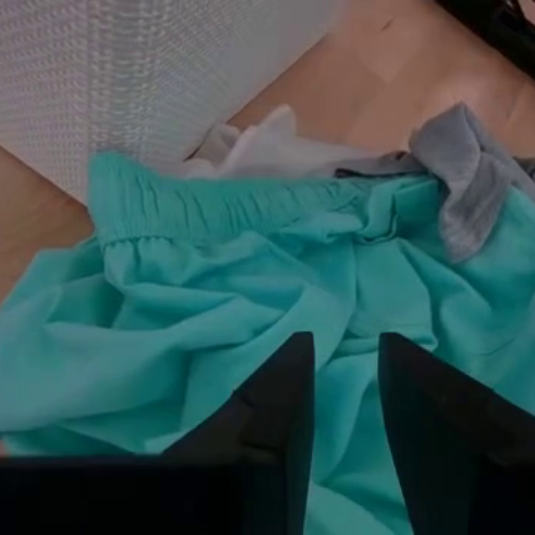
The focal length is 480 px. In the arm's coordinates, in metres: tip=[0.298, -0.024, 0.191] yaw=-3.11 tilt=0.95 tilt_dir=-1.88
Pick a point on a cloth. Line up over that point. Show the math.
Cloth: at (345, 357)
Spot straight below the gripper: (176, 468)
Error right in the picture ≈ 0.049 m
Error up in the picture ≈ 0.037 m
Picture right, in the arm's axes = (cos(yaw), sin(yaw)) = (cos(-3.11), sin(-3.11)) = (-1.000, -0.032)
Picture up, in the arm's axes = (-sin(yaw), cos(yaw)) = (0.032, -1.000)
Move = error right × picture right + error up × picture up = 0.049 × (-1.000, -0.032) + 0.037 × (0.032, -1.000) = (-0.048, -0.039) m
New position = tip + move = (0.298, -0.024) + (-0.048, -0.039) = (0.250, -0.063) m
Distance to move = √((-0.048)² + (-0.039)²) = 0.062 m
Lined up before the move (within 0.02 m)? 0.062 ≥ 0.02, so no
